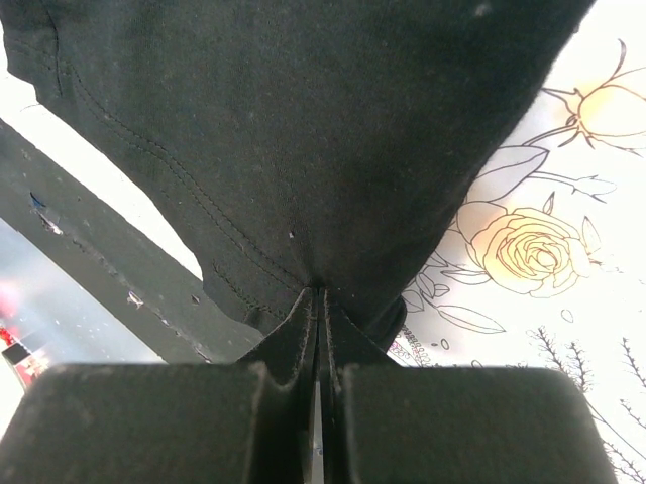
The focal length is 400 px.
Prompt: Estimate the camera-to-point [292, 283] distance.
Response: From where the picture was taken, point [292, 283] is about 155 mm away.

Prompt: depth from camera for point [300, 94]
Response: Point [300, 94] is at a depth of 107 mm.

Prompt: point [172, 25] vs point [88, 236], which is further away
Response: Of point [172, 25] and point [88, 236], the more remote from the camera is point [88, 236].

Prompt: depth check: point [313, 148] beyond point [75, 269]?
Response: no

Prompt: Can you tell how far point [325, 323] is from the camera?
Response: Seen from the camera, point [325, 323] lies at a depth of 106 mm.

